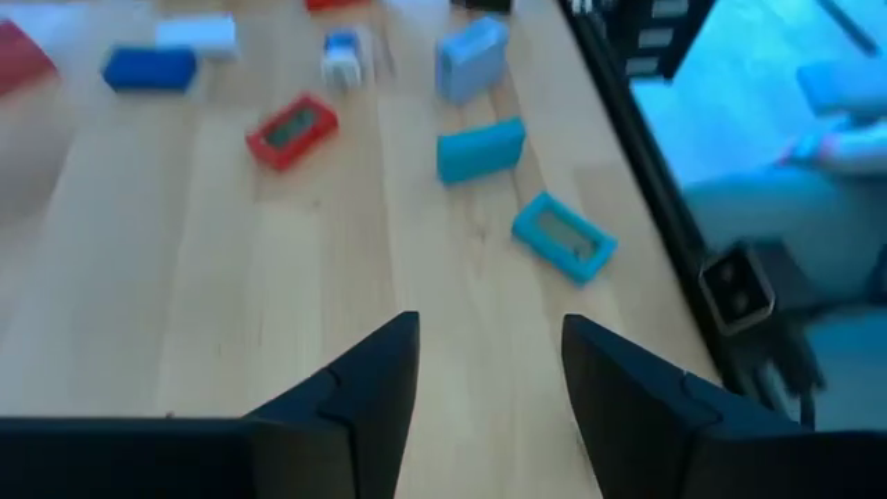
When the blue block at (478, 151) and the red block at (302, 124) are slid together sideways, which edge of the blue block at (478, 151) makes contact, right or left?
=> left
Starting from the centre of the picture, which direction leads toward the red block at (302, 124), right or left?
=> left
